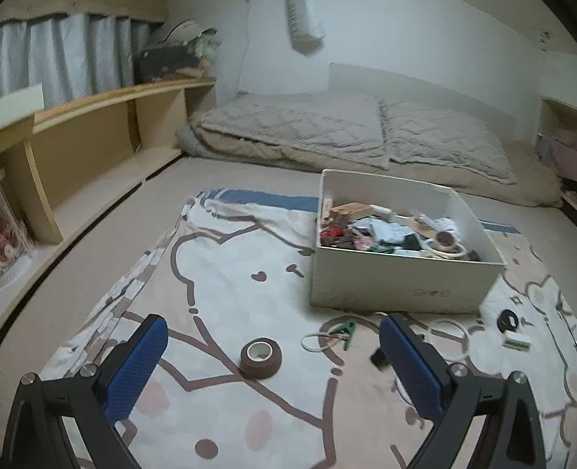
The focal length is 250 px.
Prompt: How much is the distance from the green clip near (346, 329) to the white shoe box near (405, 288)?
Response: 4.0 in

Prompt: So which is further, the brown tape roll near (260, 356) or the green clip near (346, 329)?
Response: The green clip

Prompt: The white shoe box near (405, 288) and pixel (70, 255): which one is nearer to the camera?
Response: The white shoe box near (405, 288)

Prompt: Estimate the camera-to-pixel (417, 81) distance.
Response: 37.3 in

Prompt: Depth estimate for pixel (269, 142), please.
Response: 32.8 in

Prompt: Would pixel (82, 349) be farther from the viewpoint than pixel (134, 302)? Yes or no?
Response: No

